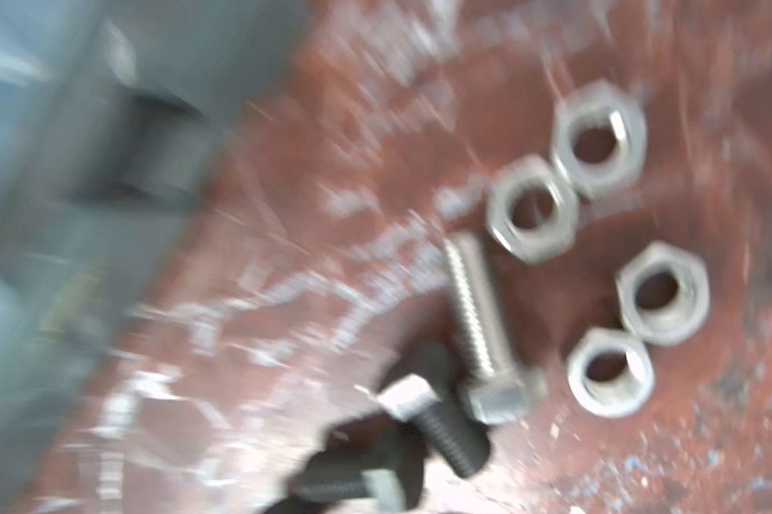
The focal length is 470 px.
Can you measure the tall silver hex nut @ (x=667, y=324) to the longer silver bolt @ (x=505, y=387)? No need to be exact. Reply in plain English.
That's roughly 5 centimetres.

